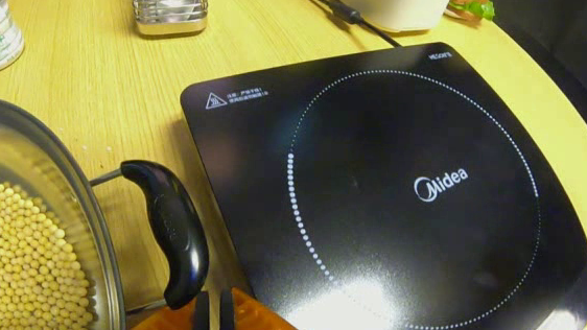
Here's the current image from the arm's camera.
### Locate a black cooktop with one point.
x=402, y=220

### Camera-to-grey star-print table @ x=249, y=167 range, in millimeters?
The camera can't see the grey star-print table from here.

